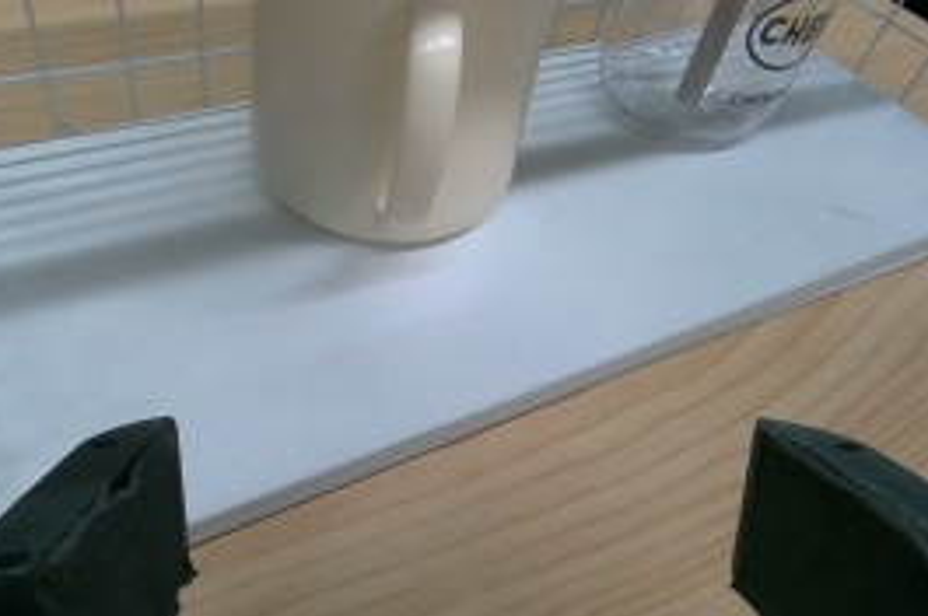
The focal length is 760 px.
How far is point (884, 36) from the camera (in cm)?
42.3
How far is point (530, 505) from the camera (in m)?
0.203
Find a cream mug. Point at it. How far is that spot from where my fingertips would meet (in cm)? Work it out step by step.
Where the fingertips would meet: pixel (454, 463), depth ≈ 11.2 cm
Cream mug: pixel (393, 50), depth ≈ 17.7 cm
Ahead = object depth - fingertip depth = 17.7 - 11.2 = 6.5 cm
Right of the fingertips ≈ -0.8 cm
Down from the fingertips ≈ -9.3 cm
Total distance = sqrt(ahead^2 + right^2 + down^2) = sqrt(6.5^2 + (-0.8)^2 + (-9.3)^2) = 11.4 cm
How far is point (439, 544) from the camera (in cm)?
19.4
